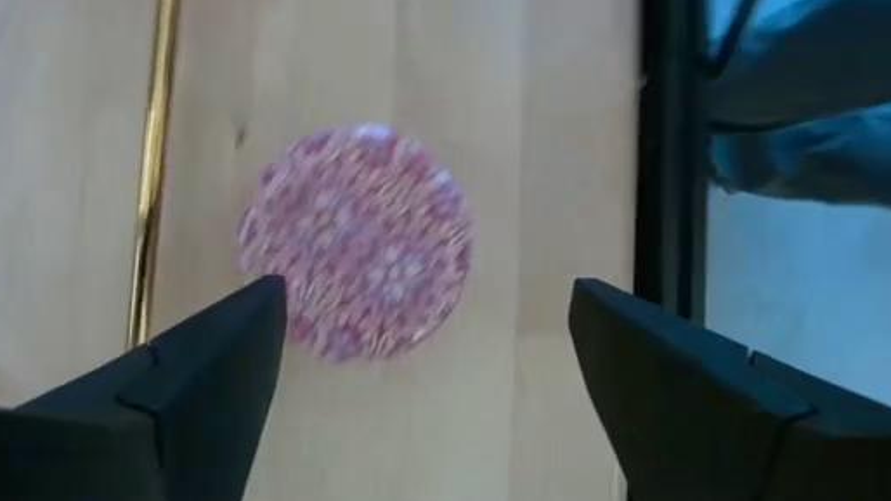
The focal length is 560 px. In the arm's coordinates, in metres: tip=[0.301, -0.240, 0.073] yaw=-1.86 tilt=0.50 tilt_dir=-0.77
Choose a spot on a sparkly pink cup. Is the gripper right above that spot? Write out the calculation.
Sparkly pink cup: pixel (356, 240)
Going straight down, the gripper lands at: (380, 289)
Gap right in the picture ≈ -0.006 m
Gap up in the picture ≈ 0.013 m
Picture right, in the arm's axes = (cos(yaw), sin(yaw)) = (cos(-1.86), sin(-1.86)) = (-0.285, -0.958)
Picture up, in the arm's axes = (-sin(yaw), cos(yaw)) = (0.958, -0.285)
Move = gap right × picture right + gap up × picture up = -0.006 × (-0.285, -0.958) + 0.013 × (0.958, -0.285) = (0.014, 0.002) m
Goal = tip + move = (0.301, -0.240) + (0.014, 0.002) = (0.315, -0.238) m
Length of the move = √(0.014² + 0.002²) = 0.014 m
Lined up (within 0.02 m)? 0.014 < 0.02, so yes
